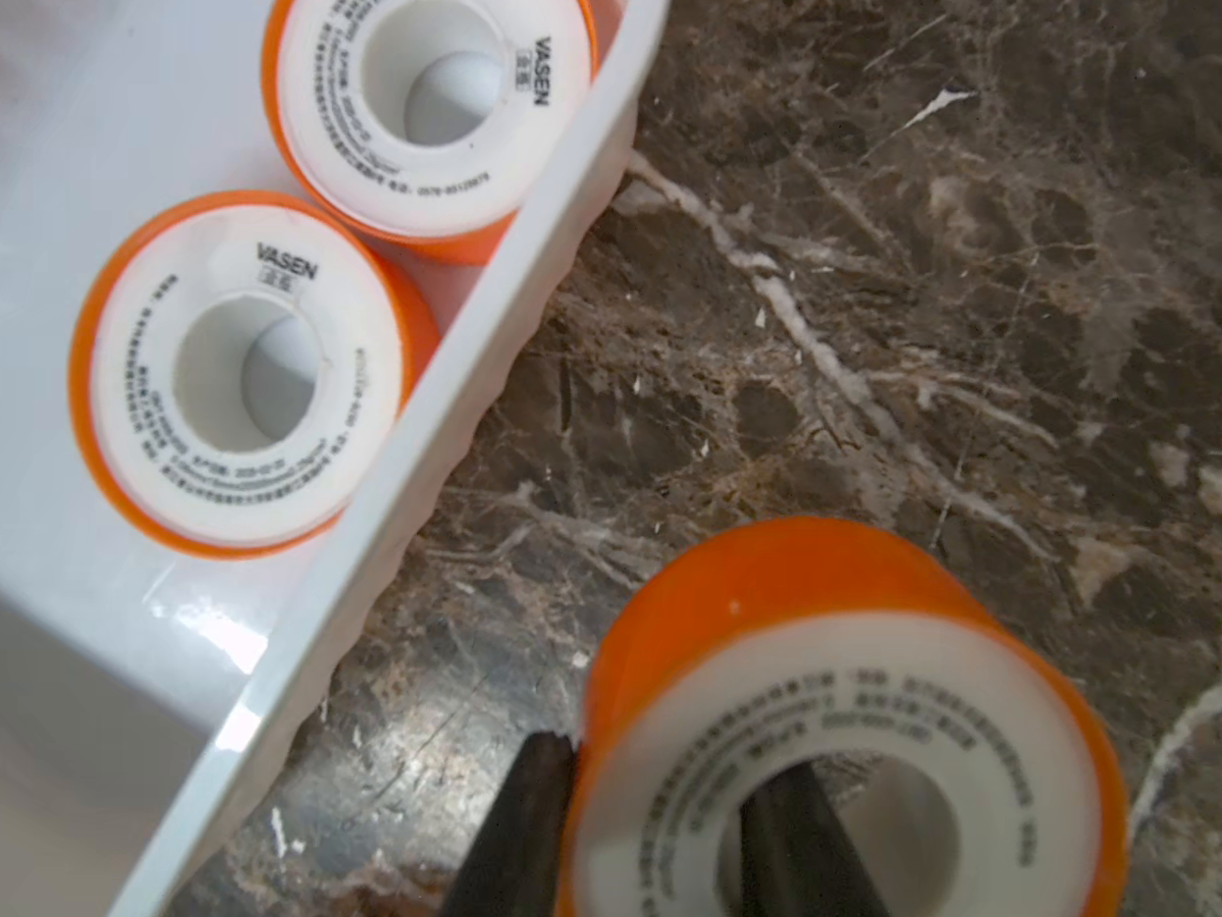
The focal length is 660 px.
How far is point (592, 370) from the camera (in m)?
0.16
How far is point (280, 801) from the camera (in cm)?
16.0
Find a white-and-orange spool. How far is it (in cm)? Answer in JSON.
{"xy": [252, 339], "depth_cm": 15.5}
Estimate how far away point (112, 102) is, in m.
0.17
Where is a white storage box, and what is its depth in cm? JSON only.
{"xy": [17, 699], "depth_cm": 15.9}
